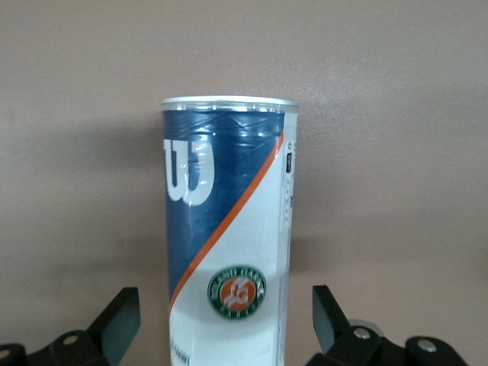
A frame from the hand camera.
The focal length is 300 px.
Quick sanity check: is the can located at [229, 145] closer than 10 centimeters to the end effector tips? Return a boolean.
true
